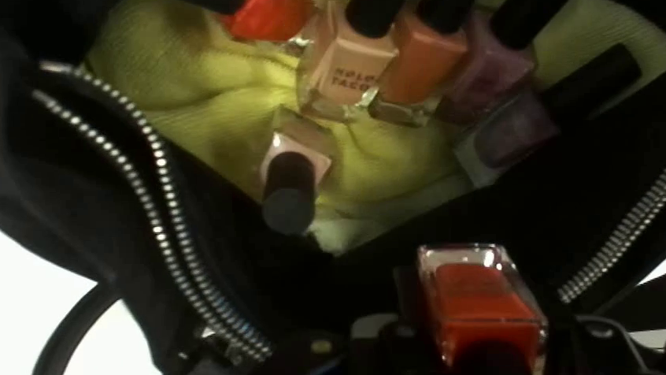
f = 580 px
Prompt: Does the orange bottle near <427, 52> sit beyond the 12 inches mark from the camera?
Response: Nope.

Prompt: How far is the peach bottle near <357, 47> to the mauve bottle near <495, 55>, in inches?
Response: About 2.1 inches.

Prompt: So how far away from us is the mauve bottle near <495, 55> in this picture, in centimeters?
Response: 22.3 centimeters.

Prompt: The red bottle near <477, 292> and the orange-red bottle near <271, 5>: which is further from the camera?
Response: The orange-red bottle is deeper.

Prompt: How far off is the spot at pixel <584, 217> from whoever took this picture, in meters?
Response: The camera is 0.189 meters from the spot at pixel <584, 217>.

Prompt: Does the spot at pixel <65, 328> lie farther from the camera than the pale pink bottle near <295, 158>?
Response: Yep.

